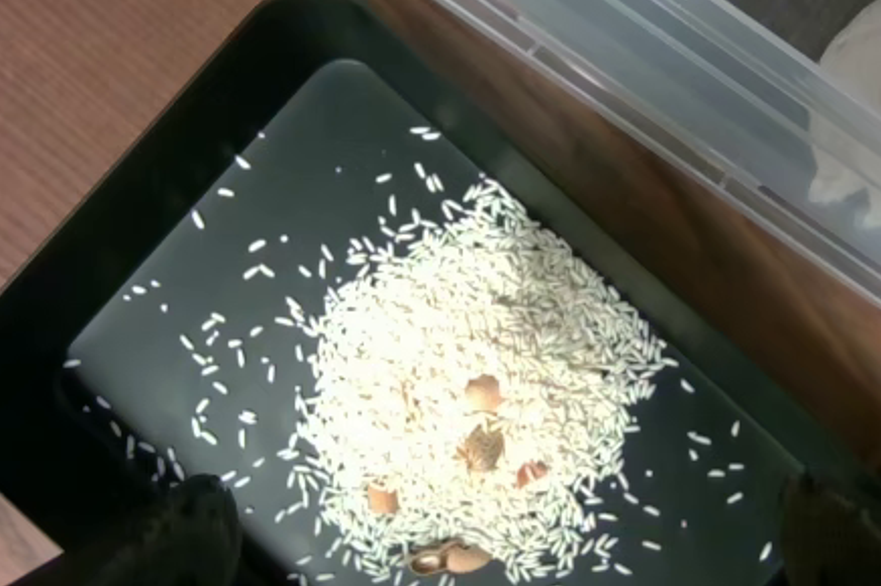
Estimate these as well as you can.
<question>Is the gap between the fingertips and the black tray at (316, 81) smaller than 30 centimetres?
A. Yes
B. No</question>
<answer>A</answer>
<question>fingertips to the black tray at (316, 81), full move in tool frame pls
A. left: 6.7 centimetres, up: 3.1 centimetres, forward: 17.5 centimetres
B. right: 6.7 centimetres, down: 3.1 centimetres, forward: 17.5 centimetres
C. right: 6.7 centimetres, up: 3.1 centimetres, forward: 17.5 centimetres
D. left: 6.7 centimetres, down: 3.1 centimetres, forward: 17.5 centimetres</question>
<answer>A</answer>
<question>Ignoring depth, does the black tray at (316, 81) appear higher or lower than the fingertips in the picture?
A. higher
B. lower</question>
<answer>A</answer>
